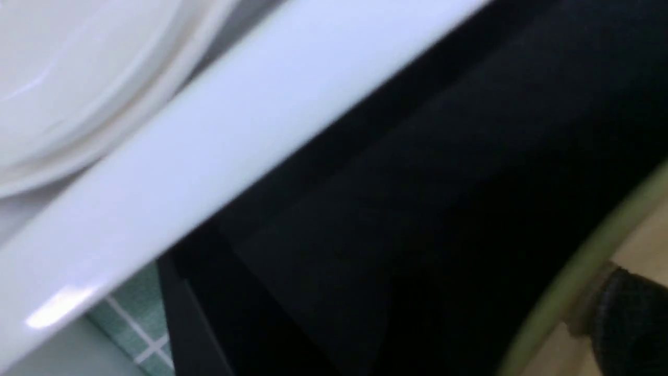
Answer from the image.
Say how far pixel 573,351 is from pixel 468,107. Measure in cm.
Approximately 7.0 cm
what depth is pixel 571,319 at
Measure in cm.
Approximately 10.8 cm
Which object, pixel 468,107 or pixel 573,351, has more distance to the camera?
Pixel 468,107
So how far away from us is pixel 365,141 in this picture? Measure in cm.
Approximately 14.5 cm
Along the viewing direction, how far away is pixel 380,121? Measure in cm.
Approximately 14.3 cm
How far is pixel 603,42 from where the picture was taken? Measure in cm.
Approximately 13.1 cm
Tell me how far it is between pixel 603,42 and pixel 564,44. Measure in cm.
Approximately 1.0 cm
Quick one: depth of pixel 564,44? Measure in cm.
Approximately 13.2 cm
